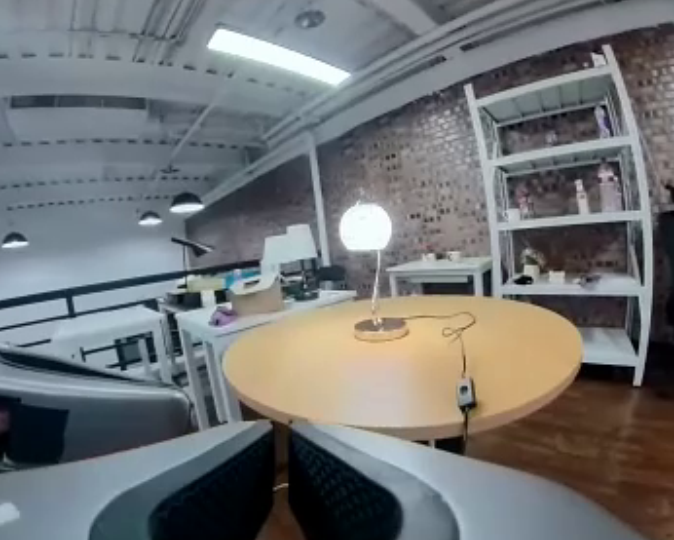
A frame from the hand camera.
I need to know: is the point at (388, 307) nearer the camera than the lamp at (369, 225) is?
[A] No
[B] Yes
[A] No
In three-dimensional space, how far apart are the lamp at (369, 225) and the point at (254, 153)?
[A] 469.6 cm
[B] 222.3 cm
[A] 469.6 cm
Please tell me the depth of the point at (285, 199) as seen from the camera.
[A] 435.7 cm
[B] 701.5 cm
[A] 435.7 cm
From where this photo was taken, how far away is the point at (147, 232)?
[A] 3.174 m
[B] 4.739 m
[B] 4.739 m
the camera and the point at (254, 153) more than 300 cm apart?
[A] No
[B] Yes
[B] Yes
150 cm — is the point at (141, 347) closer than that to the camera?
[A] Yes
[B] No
[B] No
